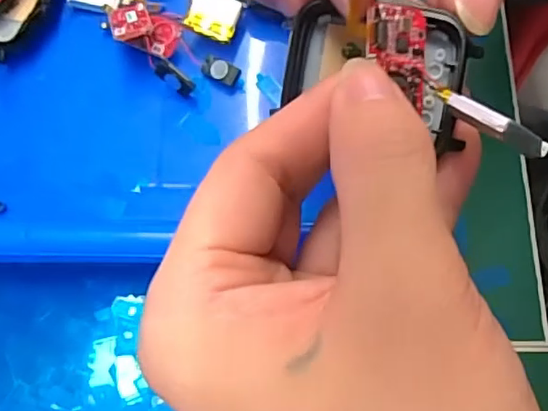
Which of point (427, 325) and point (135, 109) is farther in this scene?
point (135, 109)

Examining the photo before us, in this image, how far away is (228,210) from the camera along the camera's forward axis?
0.117 metres

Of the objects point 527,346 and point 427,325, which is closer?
point 427,325

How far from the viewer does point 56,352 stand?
0.651 ft

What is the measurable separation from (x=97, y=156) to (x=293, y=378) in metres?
0.158

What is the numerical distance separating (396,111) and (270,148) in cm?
2.9

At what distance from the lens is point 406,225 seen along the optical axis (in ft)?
0.310

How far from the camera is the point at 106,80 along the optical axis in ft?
0.788

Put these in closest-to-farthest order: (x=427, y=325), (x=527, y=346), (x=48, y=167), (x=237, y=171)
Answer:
(x=427, y=325), (x=237, y=171), (x=527, y=346), (x=48, y=167)

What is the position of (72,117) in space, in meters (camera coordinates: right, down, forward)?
(-0.078, -0.034, 0.235)

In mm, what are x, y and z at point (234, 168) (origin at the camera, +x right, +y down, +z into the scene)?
(-8, -8, 122)

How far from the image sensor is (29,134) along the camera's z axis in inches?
9.15

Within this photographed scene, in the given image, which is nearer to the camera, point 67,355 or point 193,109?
point 67,355

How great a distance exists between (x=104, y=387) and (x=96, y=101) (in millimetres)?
114

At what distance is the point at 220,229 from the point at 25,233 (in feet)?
0.329

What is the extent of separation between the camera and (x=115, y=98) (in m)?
0.237

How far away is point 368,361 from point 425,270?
0.018 meters

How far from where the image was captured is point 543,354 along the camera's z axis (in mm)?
189

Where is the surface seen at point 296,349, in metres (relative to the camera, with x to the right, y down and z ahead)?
(0.004, 0.026, 0.096)

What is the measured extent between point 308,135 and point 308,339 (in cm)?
4.8

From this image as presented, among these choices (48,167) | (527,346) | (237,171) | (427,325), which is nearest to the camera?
(427,325)

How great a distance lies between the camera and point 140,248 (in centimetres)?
18.5

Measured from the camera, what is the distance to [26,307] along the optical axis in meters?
0.208
